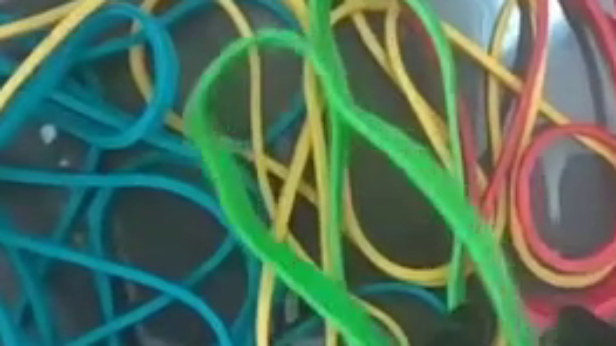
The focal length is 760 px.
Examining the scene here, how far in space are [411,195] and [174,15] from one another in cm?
5.3

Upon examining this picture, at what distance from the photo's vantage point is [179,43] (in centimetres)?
14.5

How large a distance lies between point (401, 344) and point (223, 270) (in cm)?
3.7

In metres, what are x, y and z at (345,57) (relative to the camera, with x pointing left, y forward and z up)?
(-0.008, 0.143, 0.021)

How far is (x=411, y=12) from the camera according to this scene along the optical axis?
5.53 inches

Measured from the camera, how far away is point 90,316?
0.152 meters

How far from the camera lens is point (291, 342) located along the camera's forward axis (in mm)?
147

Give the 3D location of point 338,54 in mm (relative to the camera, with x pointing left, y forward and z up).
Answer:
(-6, 142, 22)

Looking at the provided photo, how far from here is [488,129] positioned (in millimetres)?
141

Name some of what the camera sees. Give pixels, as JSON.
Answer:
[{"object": "thin green band", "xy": [364, 197]}]

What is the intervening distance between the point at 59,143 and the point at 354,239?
0.183 feet

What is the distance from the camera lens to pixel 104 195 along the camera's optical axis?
148 mm

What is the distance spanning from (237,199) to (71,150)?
0.033 metres

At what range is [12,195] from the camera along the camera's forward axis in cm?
15.0

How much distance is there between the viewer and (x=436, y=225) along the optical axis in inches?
5.62
